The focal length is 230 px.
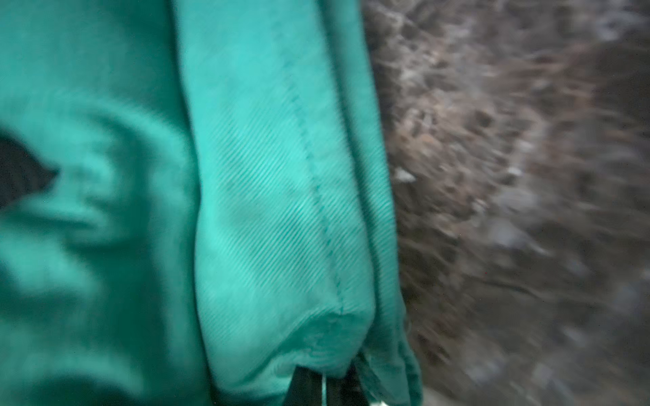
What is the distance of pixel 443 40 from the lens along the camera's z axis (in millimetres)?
83

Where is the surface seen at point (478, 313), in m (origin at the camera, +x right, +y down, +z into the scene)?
(0.060, 0.038, 0.086)

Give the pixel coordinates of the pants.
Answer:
(274,211)

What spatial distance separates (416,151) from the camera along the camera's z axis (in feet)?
0.289

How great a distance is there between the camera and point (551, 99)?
0.244 ft

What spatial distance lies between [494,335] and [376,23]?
11.9cm

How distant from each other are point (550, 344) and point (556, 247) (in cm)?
3.2

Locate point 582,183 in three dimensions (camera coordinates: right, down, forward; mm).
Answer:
(85, -7, 74)

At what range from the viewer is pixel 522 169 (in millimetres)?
78

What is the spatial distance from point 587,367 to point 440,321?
0.046 meters

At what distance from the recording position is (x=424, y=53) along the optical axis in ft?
0.277

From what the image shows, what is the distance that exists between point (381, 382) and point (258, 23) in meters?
0.121

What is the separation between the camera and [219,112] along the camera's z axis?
71 millimetres

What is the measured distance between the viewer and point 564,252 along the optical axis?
7.7cm

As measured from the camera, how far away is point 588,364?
0.077 metres
